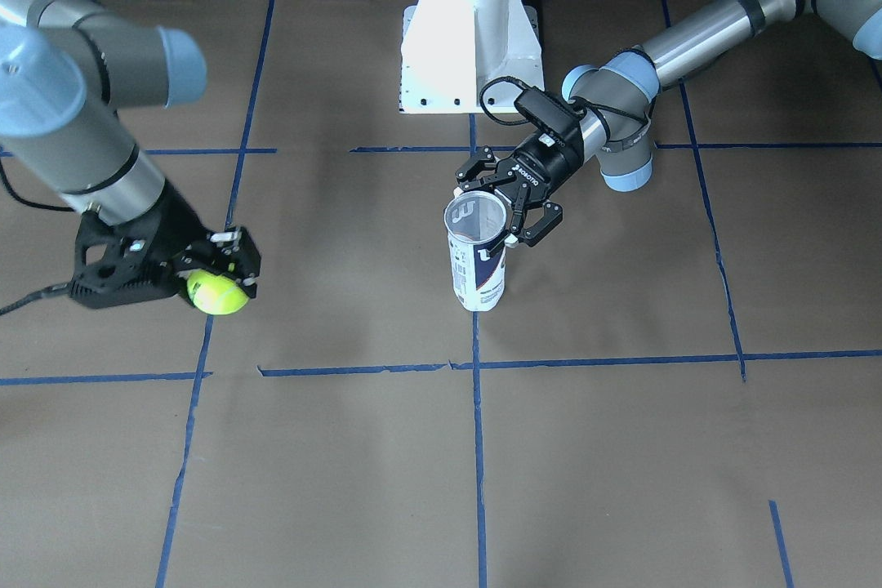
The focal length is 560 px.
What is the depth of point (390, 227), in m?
0.921
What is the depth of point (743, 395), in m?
0.838
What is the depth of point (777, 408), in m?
0.827
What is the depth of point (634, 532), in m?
0.751
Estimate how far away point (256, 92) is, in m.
1.021
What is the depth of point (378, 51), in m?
1.078
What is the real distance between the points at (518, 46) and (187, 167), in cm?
62.1
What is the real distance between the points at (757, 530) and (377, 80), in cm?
96.8
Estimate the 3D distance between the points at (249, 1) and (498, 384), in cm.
92.3
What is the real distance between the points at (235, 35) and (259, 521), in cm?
88.6
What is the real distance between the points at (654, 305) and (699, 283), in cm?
8.8
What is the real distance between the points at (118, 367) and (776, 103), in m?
1.192
